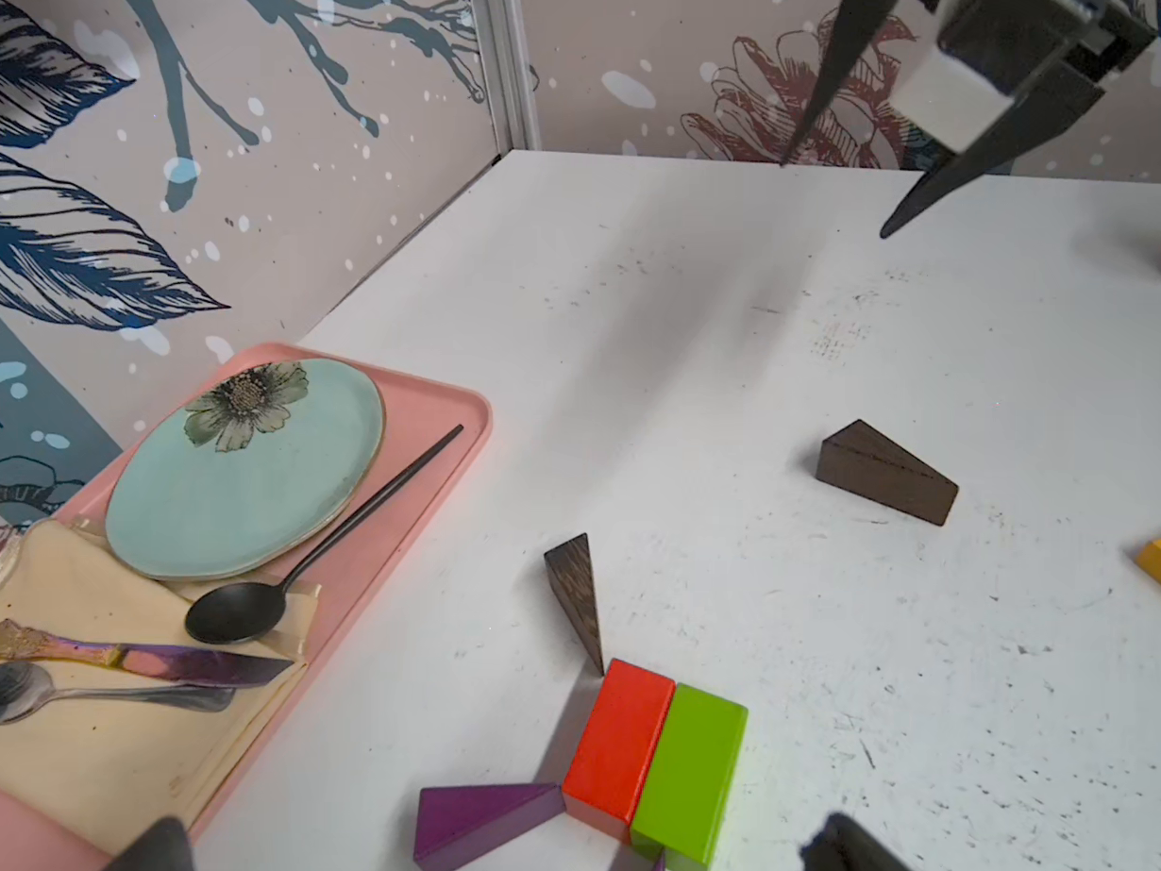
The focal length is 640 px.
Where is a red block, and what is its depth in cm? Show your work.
Position in the image: (605, 781)
Edge pixels: (582, 738), (651, 759)
Apparent size = sqrt((651 - 582)**2 + (759 - 738)**2) = 72 px
Actual size ~ 2.9 cm
Depth = focal length * actual size / apparent size = 640 * 2.9 / 72 = 25.8 cm
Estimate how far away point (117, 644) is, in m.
0.38
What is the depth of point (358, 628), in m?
0.36
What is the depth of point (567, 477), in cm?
40.4
